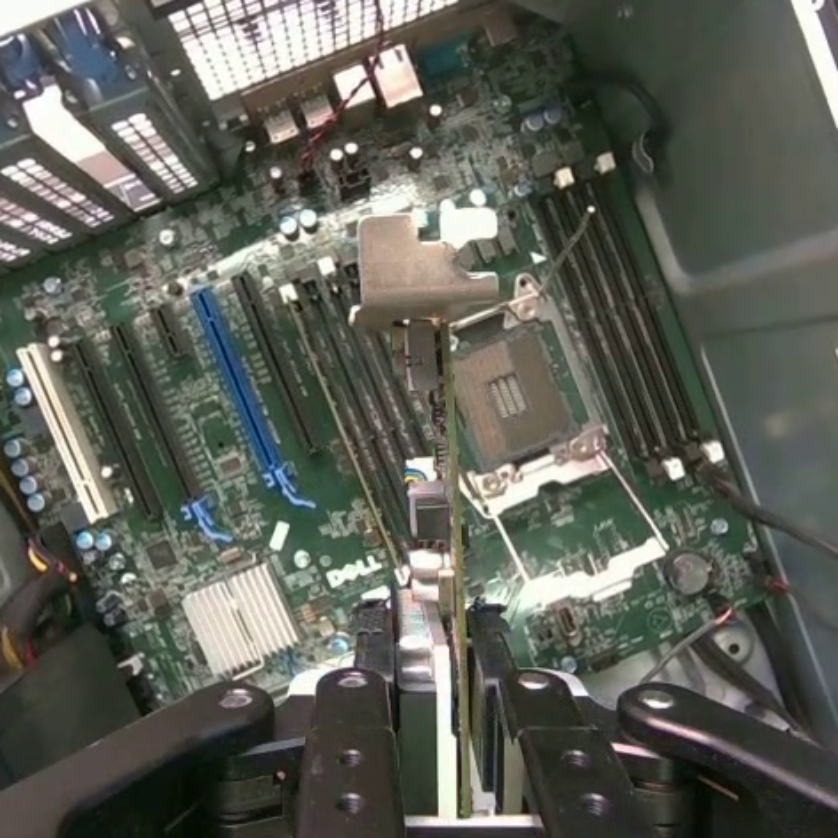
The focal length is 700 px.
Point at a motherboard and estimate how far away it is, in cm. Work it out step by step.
Position in the image: (224, 439)
Edges: (74, 543), (665, 294)
Size in pixels = √((665 − 74)² + (543 − 294)²) = 641 px
Physical size ≈ 30.4 cm
Depth = focal length × physical size ÷ size in pixels = 700 × 30.4 ÷ 641 = 33.2 cm
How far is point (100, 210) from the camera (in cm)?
30.1
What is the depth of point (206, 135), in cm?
30.2
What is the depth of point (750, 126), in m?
0.237
